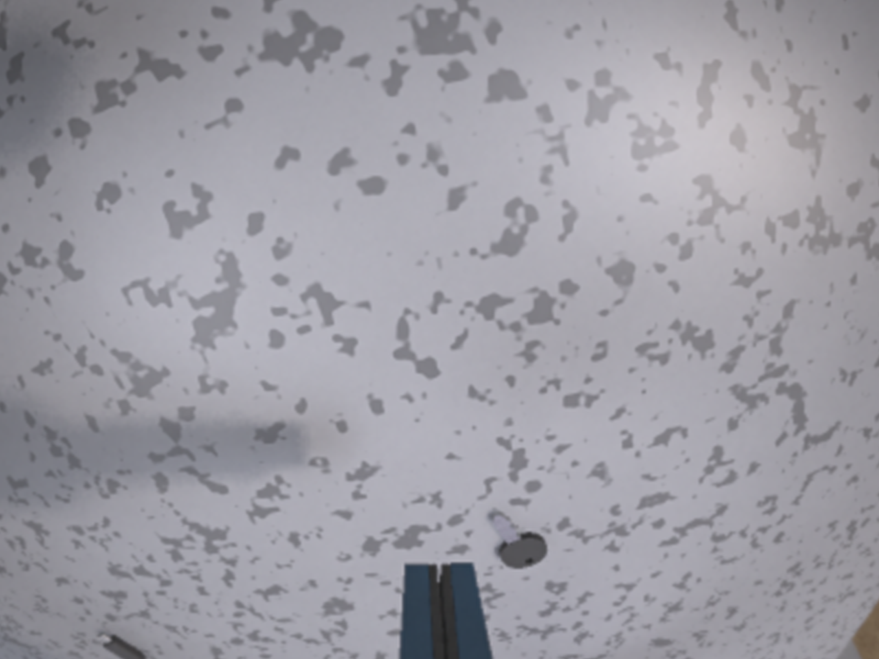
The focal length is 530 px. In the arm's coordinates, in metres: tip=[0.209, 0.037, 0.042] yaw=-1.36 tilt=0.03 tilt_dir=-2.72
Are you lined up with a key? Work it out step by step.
Key: pixel (517, 543)
Where the gripper would land: (425, 434)
Offset right in the picture ~ 0.041 m
Offset up in the picture ~ -0.057 m
Picture right, in the arm's axes = (cos(yaw), sin(yaw)) = (cos(-1.36), sin(-1.36)) = (0.209, -0.978)
Picture up, in the arm's axes = (-sin(yaw), cos(yaw)) = (0.978, 0.209)
Move = offset right * picture right + offset up * picture up = 0.041 * (0.209, -0.978) + (-0.057) * (0.978, 0.209) = (-0.047, -0.052) m
Target = tip + move = (0.209, 0.037) + (-0.047, -0.052) = (0.162, -0.015) m
Distance to move = sqrt((-0.047)**2 + (-0.052)**2) = 0.070 m
Lined up (within 0.02 m)? 0.070 >= 0.02, so no
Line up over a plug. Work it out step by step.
Plug: pixel (121, 649)
Where the gripper would land: (425, 434)
Offset right in the picture ~ -0.183 m
Offset up in the picture ~ -0.165 m
Picture right, in the arm's axes = (cos(yaw), sin(yaw)) = (cos(-1.36), sin(-1.36)) = (0.209, -0.978)
Picture up, in the arm's axes = (-sin(yaw), cos(yaw)) = (0.978, 0.209)
Move = offset right * picture right + offset up * picture up = -0.183 * (0.209, -0.978) + (-0.165) * (0.978, 0.209) = (-0.200, 0.144) m
Target = tip + move = (0.209, 0.037) + (-0.200, 0.144) = (0.009, 0.181) m
Distance to move = sqrt((-0.200)**2 + 0.144**2) = 0.246 m
Lined up to begin with (within 0.02 m)? 0.246 >= 0.02, so no
